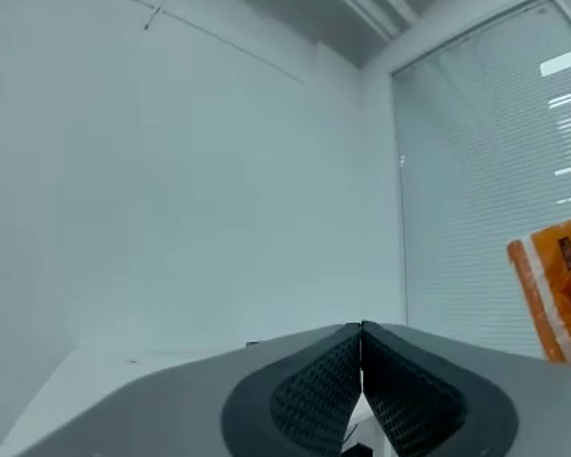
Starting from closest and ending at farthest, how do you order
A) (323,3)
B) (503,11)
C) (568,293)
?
(568,293) → (503,11) → (323,3)

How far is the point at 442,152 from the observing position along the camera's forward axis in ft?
3.575

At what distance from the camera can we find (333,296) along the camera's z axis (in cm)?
137.4

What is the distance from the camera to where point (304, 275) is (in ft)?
4.254

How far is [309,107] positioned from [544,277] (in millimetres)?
1571

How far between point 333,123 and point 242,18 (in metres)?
0.951

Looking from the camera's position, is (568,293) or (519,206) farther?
(519,206)

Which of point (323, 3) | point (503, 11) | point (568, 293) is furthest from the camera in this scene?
point (323, 3)

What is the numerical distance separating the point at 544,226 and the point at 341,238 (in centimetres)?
108.9

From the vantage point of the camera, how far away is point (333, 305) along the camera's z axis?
1364mm

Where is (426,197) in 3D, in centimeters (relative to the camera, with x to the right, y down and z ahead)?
(76.8, -16.5, 116.6)

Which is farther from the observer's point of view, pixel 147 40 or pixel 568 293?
pixel 147 40

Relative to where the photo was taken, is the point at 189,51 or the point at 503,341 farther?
the point at 189,51

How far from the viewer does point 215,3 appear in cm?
118.1

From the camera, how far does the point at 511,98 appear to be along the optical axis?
0.742m

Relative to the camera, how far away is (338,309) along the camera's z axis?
137.8 centimetres

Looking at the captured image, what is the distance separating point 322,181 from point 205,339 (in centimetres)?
104.1

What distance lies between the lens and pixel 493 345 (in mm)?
779

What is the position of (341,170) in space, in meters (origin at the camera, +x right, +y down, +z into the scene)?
(0.364, -0.390, 1.544)

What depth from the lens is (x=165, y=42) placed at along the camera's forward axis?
1031 millimetres

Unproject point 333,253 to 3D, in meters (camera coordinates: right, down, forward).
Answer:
(0.280, 0.151, 1.417)

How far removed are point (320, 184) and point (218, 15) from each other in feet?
4.101

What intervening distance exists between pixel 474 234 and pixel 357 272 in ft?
2.495
